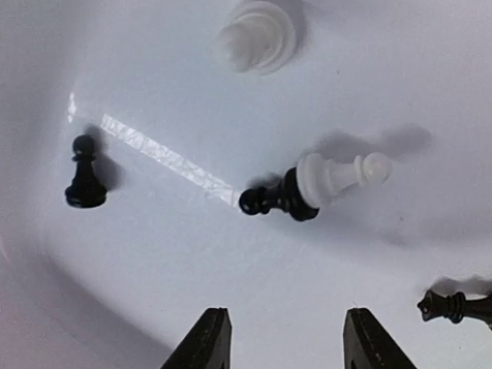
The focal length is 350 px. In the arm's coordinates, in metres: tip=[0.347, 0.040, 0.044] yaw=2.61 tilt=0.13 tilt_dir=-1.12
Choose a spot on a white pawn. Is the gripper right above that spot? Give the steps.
White pawn: pixel (323, 179)
Going straight down, the gripper lands at: (296, 265)
Error right in the image ~ 0.008 m
Error up in the image ~ 0.041 m
Image right, in the arm's axes = (cos(yaw), sin(yaw)) = (cos(2.61), sin(2.61)) = (-0.862, 0.507)
Image up, in the arm's axes = (-sin(yaw), cos(yaw)) = (-0.507, -0.862)
Move = error right * image right + error up * image up = 0.008 * (-0.862, 0.507) + 0.041 * (-0.507, -0.862) = (-0.028, -0.031) m
New position = tip + move = (0.347, 0.040) + (-0.028, -0.031) = (0.319, 0.009) m
Distance to move = sqrt((-0.028)**2 + (-0.031)**2) = 0.042 m
Lined up (within 0.02 m)? 0.042 >= 0.02, so no
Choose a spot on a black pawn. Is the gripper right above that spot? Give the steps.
Black pawn: pixel (86, 193)
Going straight down, the gripper lands at: (296, 265)
Error right in the image ~ -0.072 m
Error up in the image ~ 0.031 m
Image right, in the arm's axes = (cos(yaw), sin(yaw)) = (cos(2.61), sin(2.61)) = (-0.862, 0.507)
Image up, in the arm's axes = (-sin(yaw), cos(yaw)) = (-0.507, -0.862)
Move = error right * image right + error up * image up = -0.072 * (-0.862, 0.507) + 0.031 * (-0.507, -0.862) = (0.046, -0.063) m
New position = tip + move = (0.347, 0.040) + (0.046, -0.063) = (0.393, -0.023) m
Distance to move = sqrt(0.046**2 + (-0.063)**2) = 0.078 m
Lined up (within 0.02 m)? 0.078 >= 0.02, so no
